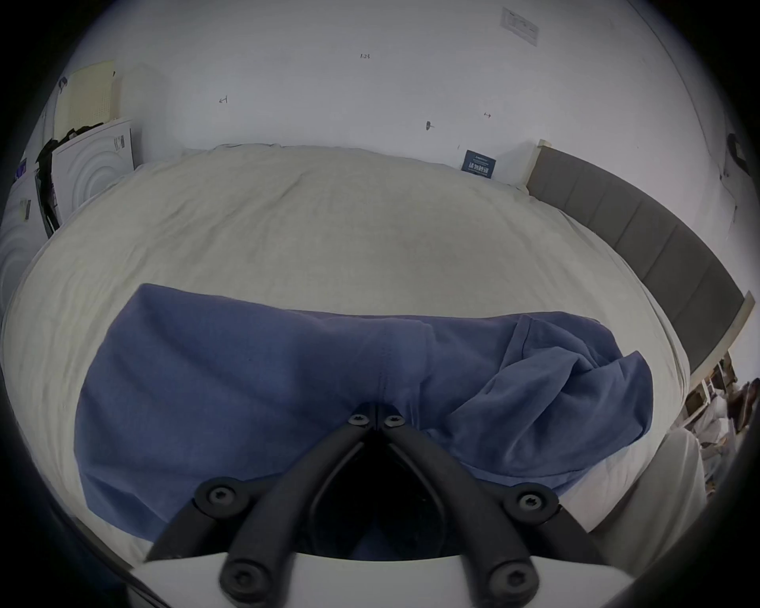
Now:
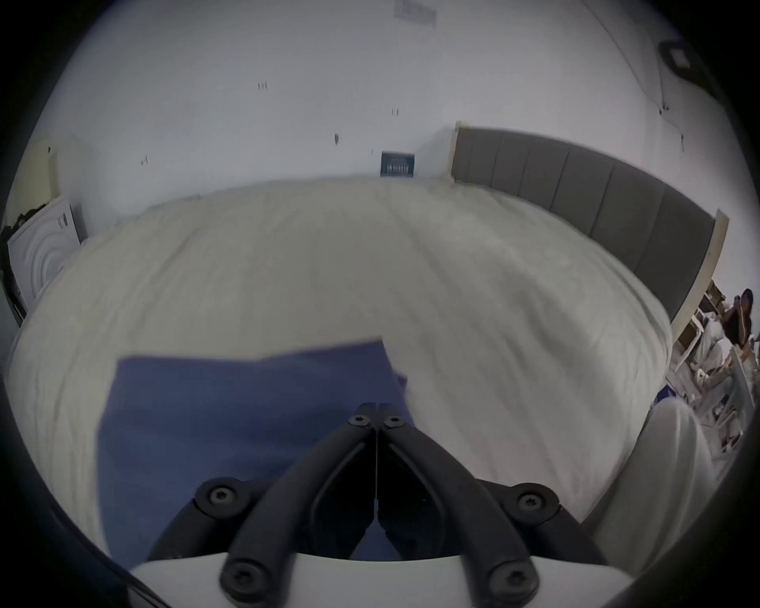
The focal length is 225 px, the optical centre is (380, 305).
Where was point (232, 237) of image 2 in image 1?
[355, 189]
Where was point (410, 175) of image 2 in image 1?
[488, 177]
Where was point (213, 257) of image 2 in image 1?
[344, 202]
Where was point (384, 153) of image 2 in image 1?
[468, 151]
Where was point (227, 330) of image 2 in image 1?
[397, 277]
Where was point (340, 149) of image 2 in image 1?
[428, 136]
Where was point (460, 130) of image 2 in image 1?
[543, 148]
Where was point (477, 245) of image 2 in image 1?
[567, 263]
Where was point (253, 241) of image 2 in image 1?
[384, 200]
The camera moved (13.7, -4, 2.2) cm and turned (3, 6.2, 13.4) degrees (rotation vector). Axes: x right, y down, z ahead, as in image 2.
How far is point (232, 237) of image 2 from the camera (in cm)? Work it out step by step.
In image 1: (355, 189)
Lens distortion: too large to triangulate
Estimated depth ~ 32.9 cm
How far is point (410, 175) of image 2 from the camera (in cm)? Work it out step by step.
In image 1: (488, 177)
Lens distortion: too large to triangulate
Estimated depth ~ 104.8 cm
